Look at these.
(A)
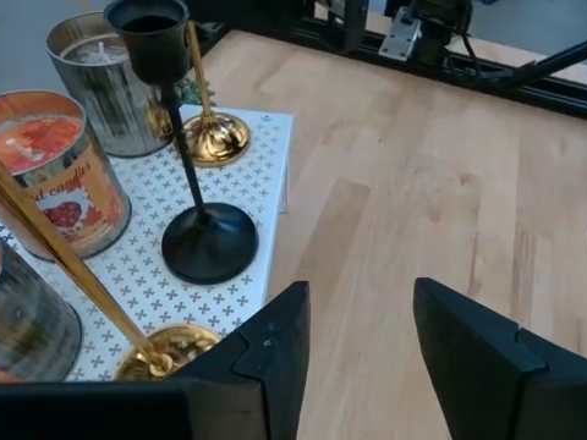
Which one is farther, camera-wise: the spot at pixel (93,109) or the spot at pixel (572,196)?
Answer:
spot at pixel (572,196)
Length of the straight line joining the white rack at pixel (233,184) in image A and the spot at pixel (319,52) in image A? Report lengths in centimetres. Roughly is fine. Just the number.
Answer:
47
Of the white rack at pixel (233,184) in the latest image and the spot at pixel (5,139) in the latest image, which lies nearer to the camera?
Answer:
spot at pixel (5,139) in the latest image
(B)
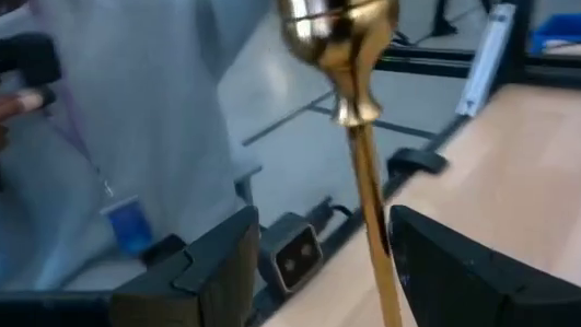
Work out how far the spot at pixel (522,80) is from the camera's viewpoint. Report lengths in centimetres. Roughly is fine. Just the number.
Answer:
50
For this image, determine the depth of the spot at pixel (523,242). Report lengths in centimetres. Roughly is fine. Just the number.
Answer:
28
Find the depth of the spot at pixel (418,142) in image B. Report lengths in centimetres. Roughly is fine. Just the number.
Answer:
44
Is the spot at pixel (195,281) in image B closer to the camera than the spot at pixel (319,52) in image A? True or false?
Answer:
True.
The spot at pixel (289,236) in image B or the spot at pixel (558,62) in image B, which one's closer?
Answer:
spot at pixel (289,236) in image B
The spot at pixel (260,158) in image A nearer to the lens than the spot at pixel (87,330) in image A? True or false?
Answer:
False.
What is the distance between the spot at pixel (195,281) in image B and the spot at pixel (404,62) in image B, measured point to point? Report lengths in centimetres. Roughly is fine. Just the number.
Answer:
64
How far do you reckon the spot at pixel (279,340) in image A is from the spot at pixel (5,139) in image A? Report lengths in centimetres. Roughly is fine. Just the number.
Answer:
27
